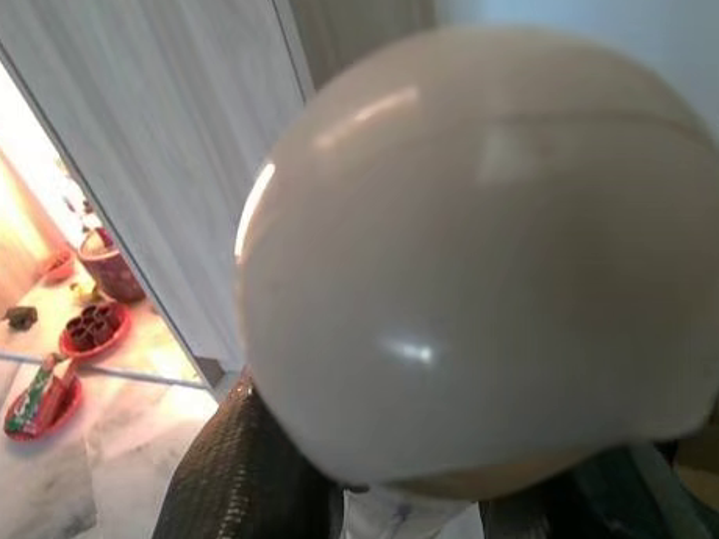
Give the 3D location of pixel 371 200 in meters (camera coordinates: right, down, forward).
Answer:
(0.001, -0.007, 0.066)

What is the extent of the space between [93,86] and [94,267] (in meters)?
0.636

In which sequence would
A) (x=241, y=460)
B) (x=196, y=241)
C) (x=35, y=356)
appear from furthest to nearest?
(x=35, y=356)
(x=196, y=241)
(x=241, y=460)

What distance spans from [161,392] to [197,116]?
61.6cm

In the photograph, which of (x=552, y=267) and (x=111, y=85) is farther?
(x=111, y=85)

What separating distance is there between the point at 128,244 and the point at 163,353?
1.129 ft

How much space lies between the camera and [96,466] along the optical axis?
1.066 meters

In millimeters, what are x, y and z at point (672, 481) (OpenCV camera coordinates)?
(35, 24, 69)

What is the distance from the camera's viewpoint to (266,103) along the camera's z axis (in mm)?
684

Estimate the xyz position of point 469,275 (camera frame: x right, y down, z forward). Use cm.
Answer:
(1.1, 0.1, 6.5)

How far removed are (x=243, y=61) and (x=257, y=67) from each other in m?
0.016

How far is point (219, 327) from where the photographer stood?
1.005 metres

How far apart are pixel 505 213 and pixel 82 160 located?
2.909 feet

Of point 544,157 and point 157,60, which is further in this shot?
point 157,60

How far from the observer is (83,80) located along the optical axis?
2.468ft

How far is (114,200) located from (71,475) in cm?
51.1

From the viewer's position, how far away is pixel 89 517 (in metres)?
0.990

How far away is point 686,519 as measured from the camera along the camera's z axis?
0.064 m

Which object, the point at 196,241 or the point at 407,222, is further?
the point at 196,241

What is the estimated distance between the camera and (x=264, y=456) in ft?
0.210

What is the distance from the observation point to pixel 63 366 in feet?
3.949

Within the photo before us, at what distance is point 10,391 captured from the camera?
4.155 ft

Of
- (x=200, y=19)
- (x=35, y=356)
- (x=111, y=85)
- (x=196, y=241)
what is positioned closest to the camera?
(x=200, y=19)
